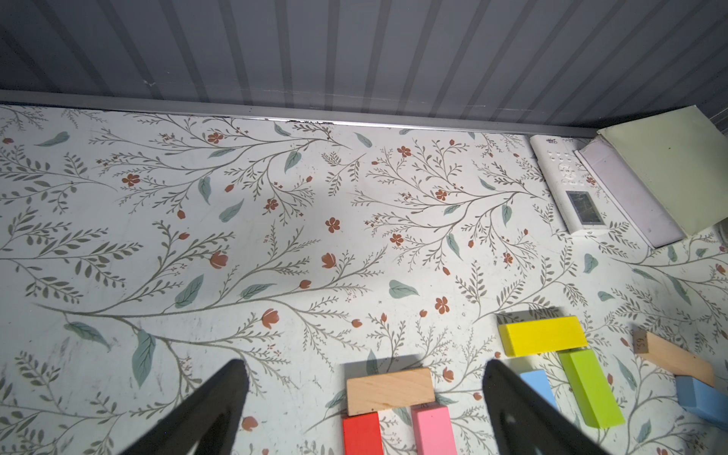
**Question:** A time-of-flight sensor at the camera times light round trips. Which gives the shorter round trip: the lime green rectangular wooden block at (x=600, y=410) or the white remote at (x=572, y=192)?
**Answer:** the lime green rectangular wooden block

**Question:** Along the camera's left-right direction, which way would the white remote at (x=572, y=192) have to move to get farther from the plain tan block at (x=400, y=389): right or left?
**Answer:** right

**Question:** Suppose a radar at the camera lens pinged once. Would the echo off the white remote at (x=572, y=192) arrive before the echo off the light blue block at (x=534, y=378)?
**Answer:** no

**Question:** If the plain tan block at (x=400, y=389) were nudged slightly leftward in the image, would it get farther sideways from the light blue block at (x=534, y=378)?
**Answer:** yes

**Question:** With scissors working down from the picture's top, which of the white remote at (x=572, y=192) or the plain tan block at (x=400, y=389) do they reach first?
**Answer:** the white remote

